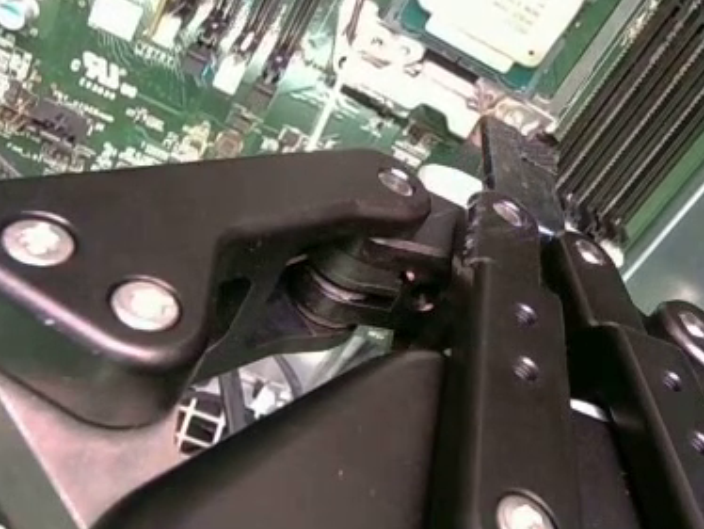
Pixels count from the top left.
between the spot at <693, 458> and the spot at <522, 48> which is further from camera
the spot at <522, 48>
How far back from the lens is the spot at <287, 467>?
68 mm
how far away is the spot at <360, 160> from the camera in this shot
115 mm
Pick the farther one: the spot at <172, 243> or the spot at <595, 223>.
the spot at <595, 223>
How far away from the viewer does the spot at <650, 275> sit?
244 mm
Can you measure the spot at <650, 275> to the spot at <287, 467>?
207 mm
